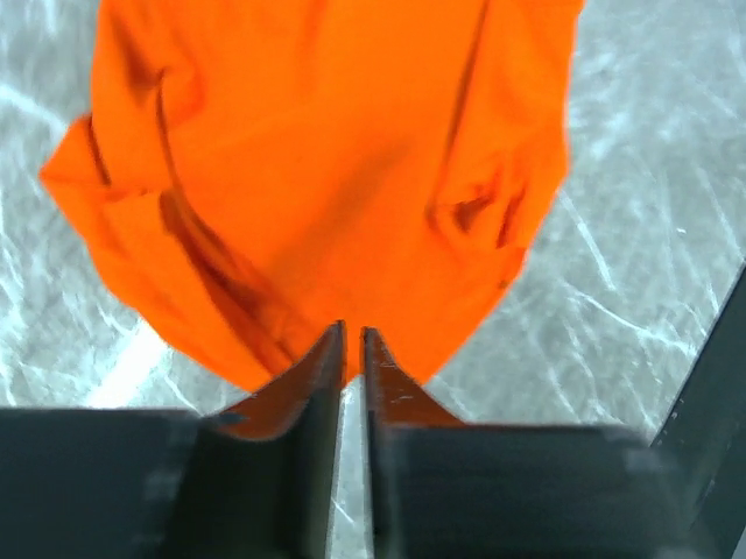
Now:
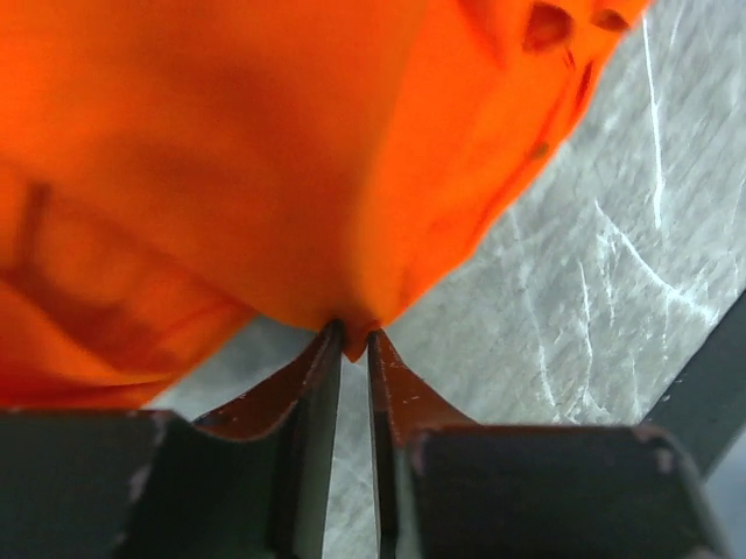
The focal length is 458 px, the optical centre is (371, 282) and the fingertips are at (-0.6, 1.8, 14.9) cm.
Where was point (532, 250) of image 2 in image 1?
[527, 308]
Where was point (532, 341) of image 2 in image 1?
[541, 364]
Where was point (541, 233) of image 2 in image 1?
[530, 298]
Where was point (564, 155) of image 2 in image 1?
[531, 255]
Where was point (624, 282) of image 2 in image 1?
[599, 325]
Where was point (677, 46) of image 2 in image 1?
[587, 193]
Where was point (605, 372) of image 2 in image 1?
[607, 389]
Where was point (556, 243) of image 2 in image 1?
[542, 304]
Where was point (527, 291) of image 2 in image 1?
[529, 332]
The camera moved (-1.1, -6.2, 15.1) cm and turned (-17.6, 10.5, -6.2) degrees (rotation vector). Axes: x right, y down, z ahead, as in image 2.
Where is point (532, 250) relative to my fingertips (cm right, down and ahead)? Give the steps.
In image 1: (527, 308)
Lens distortion: small
With the camera's turn undone = (527, 308) rotated by (17.6, -10.5, 6.2) degrees = (444, 179)
Shift in x = 444 − 532 = -88 px
Pixels from centre = 444 − 371 = 73 px
Depth = (focal length × move right − pixels from centre × move ahead) ÷ shift = (458 × (-1.1) − 73 × 15.1) ÷ (-88) = (-503.8 − 1102.3) ÷ (-88) = -1606.1 ÷ (-88) = 18.3 cm
Right of the camera = (x − centre x) × depth ÷ focal length = (532 − 371) × 18.3 ÷ 458 = 6.4 cm
Down from the camera = (y − centre y) × depth ÷ focal length = (250 − 282) × 18.3 ÷ 458 = -1.3 cm
Offset = (right, down, depth) − fingertips = (6.4, -1.3, 18.3) − (-0.6, 1.8, 14.9) = (7.0, -3.1, 3.4) cm
Between the fingers? no
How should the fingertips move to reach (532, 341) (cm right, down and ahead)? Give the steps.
In image 1: (541, 364)
Lens distortion: small
With the camera's turn undone = (541, 364) rotated by (17.6, -10.5, 6.2) degrees = (447, 234)
Shift in y = 234 − 341 = -107 px
Pixels from centre = 234 − 282 = -48 px
Depth = (focal length × move down − pixels from centre × move ahead) ÷ shift = (458 × (-6.2) − (-48) × 15.1) ÷ (-107) = (-2839.6 − (-724.8)) ÷ (-107) = -2114.8 ÷ (-107) = 19.8 cm
Right of the camera = (x − centre x) × depth ÷ focal length = (532 − 371) × 19.8 ÷ 458 = 7.0 cm
Down from the camera = (y − centre y) × depth ÷ focal length = (341 − 282) × 19.8 ÷ 458 = 2.6 cm
Offset = (right, down, depth) − fingertips = (7.0, 2.6, 19.8) − (-0.6, 1.8, 14.9) = (7.6, 0.8, 4.9) cm
Between the fingers? no
